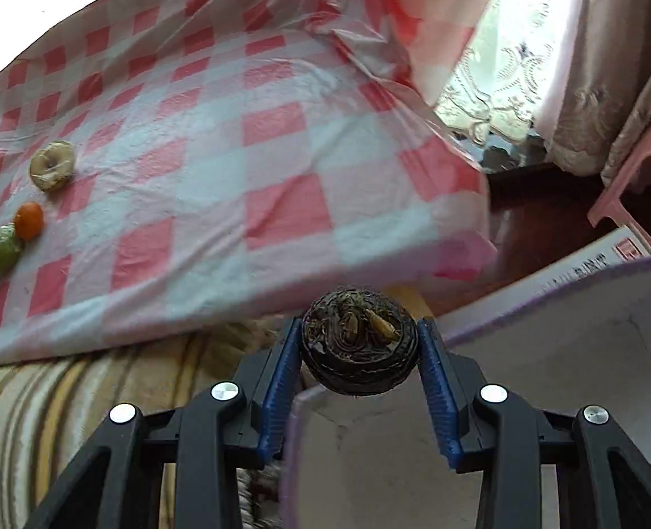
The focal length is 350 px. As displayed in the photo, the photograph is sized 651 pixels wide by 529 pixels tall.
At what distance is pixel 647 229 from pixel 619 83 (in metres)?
0.528

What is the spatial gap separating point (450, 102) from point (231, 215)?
3.146 ft

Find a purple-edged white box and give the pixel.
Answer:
(553, 375)

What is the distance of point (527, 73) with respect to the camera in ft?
2.576

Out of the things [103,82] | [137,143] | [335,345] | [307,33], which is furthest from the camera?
[103,82]

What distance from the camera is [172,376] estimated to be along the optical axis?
0.197m

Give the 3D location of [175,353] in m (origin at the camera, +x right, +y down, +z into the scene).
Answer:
(-0.100, 0.060, 0.212)

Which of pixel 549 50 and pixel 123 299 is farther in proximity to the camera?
pixel 549 50

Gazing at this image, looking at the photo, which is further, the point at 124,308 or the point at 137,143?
the point at 137,143

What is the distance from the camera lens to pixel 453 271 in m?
0.204

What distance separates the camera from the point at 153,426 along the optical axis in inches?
2.87

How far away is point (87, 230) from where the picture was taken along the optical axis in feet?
0.858

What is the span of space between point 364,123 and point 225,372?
215mm

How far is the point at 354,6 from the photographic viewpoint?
0.303 meters

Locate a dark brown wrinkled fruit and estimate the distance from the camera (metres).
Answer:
[359, 346], 0.107 metres

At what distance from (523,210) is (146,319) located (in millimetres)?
1092

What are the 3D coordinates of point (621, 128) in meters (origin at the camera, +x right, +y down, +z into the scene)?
(0.837, -0.378, 0.665)

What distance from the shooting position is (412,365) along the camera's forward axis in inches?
4.18

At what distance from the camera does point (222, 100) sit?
333 millimetres
